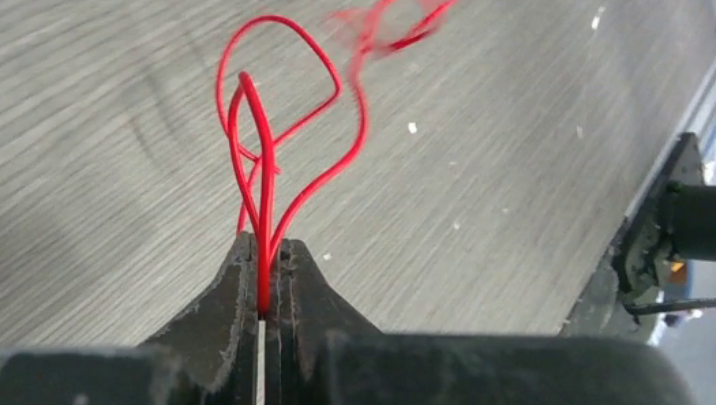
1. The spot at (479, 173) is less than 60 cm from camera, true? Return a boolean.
true
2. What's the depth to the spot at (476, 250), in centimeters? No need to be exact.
The spot at (476, 250) is at a depth of 33 cm.
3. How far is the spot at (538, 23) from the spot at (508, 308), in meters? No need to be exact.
The Euclidean distance from the spot at (538, 23) to the spot at (508, 308) measures 0.18 m.
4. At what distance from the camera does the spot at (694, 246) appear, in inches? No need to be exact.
From the viewpoint of this photo, the spot at (694, 246) is 20 in away.
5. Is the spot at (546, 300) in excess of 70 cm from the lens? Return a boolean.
false
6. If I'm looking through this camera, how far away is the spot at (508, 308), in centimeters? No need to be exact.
The spot at (508, 308) sits 36 cm from the camera.
